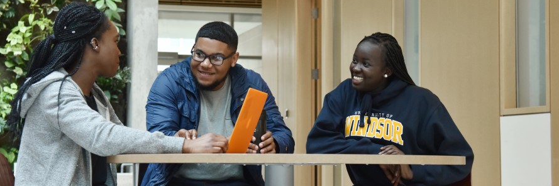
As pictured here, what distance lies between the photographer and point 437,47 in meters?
4.08

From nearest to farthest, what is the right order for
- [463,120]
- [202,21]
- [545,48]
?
[545,48] → [463,120] → [202,21]

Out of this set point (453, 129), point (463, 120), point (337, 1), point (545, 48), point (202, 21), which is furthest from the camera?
point (202, 21)

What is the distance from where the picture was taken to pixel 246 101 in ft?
7.19

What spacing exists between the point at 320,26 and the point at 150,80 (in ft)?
5.99

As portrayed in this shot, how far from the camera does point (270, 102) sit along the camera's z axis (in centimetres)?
282

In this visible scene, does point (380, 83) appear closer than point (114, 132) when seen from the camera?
No

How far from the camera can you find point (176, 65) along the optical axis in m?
2.80

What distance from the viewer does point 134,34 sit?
5.45 meters

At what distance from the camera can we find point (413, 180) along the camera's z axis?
240cm

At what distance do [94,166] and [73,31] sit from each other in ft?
1.26

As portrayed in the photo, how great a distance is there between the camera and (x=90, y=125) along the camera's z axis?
2.05 m

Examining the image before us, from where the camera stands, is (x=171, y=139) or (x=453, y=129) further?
(x=453, y=129)

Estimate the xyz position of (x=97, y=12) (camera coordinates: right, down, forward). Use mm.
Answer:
(-527, -233, 2295)

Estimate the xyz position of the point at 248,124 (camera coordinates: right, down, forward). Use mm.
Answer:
(-86, 89, 2232)

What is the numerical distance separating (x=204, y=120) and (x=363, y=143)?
56cm

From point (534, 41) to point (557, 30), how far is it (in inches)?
10.3

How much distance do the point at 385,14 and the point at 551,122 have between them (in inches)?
84.7

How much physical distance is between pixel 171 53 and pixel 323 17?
5397mm

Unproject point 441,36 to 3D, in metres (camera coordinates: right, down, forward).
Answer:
(0.82, -0.29, 4.03)

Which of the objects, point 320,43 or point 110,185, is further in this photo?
point 320,43

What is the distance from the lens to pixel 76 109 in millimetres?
2078

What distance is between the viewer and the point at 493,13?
346 cm
